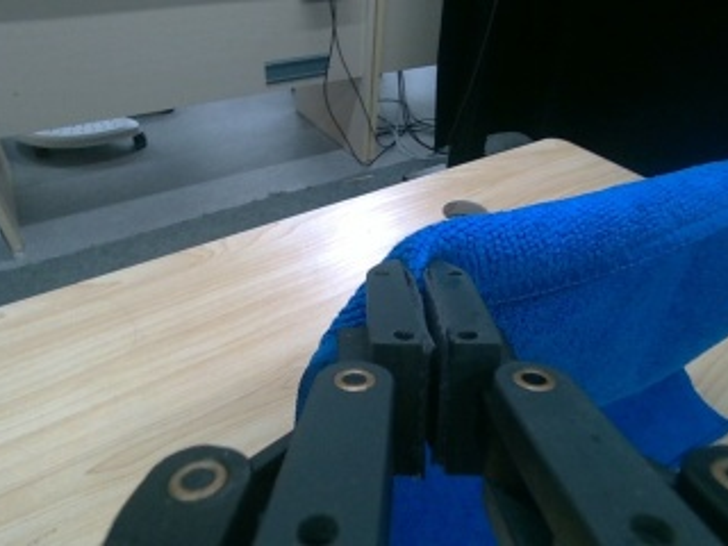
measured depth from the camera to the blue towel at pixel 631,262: 146 mm
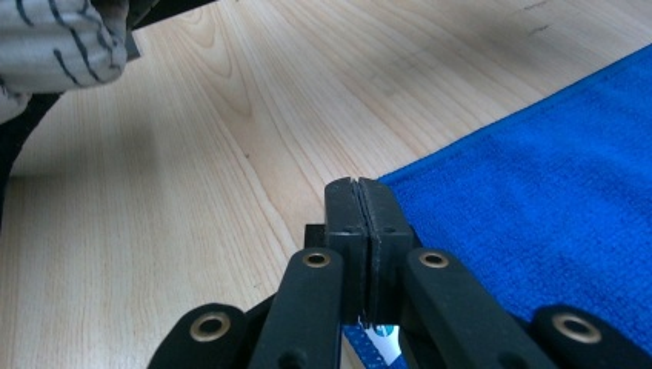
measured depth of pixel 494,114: 162 mm
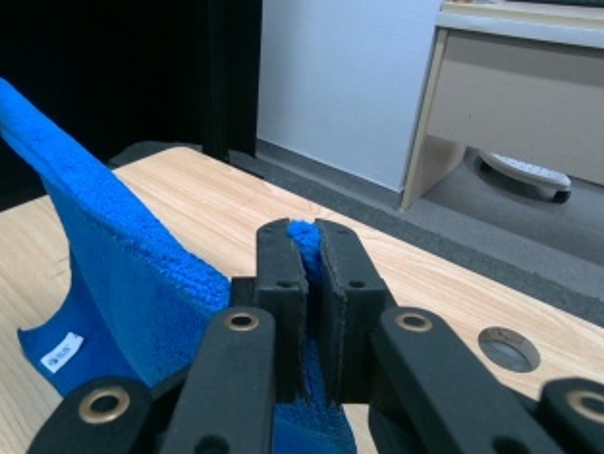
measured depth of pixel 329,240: 99 mm
